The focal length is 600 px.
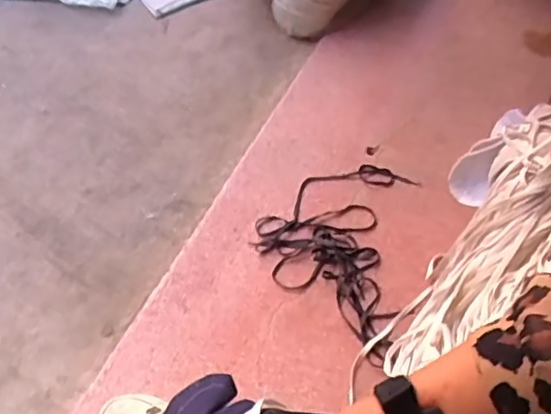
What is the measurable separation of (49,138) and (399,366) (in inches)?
33.85

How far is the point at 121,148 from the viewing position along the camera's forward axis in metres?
1.16

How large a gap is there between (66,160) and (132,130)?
147 millimetres

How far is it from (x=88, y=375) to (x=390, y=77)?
86.6cm

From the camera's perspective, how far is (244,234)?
1.04 meters

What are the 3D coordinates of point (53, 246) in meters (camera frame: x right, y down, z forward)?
(-0.400, 0.071, 1.076)

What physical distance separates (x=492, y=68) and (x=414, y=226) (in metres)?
0.49

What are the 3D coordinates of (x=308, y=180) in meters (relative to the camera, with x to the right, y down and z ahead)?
(0.063, -0.051, 1.140)

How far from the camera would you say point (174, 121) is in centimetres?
128.0

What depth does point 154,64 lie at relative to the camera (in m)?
1.34

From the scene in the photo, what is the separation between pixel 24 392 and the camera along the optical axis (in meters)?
0.93

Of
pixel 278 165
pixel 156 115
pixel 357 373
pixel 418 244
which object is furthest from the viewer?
pixel 156 115

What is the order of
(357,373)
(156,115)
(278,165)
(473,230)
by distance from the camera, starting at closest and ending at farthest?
(473,230), (357,373), (278,165), (156,115)

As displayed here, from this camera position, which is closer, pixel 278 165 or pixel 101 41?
pixel 278 165

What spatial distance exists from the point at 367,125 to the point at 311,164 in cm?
15.9

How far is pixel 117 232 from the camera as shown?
108.1cm

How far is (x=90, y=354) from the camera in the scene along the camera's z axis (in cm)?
95.0

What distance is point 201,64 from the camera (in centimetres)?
131.8

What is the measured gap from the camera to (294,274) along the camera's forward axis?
3.301 feet

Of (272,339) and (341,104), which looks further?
(341,104)

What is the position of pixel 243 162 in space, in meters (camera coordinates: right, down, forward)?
(-0.061, -0.085, 1.149)

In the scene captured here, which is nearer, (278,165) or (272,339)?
(272,339)

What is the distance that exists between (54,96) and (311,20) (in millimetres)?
596
